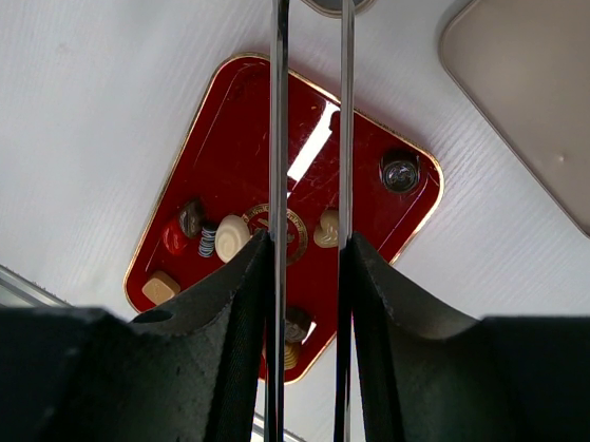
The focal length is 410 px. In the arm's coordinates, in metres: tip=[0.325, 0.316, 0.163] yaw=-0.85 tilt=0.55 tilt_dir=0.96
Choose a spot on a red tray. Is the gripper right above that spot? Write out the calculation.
Red tray: pixel (221, 168)
Spot straight below the gripper: (343, 146)
Gap right in the image ~ -0.089 m
Gap up in the image ~ -0.021 m
Image right, in the arm's axes = (cos(yaw), sin(yaw)) = (cos(-0.85), sin(-0.85)) = (0.660, -0.751)
Image up, in the arm's axes = (-sin(yaw), cos(yaw)) = (0.751, 0.660)
Move = gap right * image right + gap up * image up = -0.089 * (0.660, -0.751) + (-0.021) * (0.751, 0.660) = (-0.075, 0.053) m
Goal = tip + move = (0.325, 0.316) + (-0.075, 0.053) = (0.250, 0.369) m
Length of the move = sqrt((-0.075)**2 + 0.053**2) = 0.092 m
Lined up (within 0.02 m)? 0.092 >= 0.02, so no
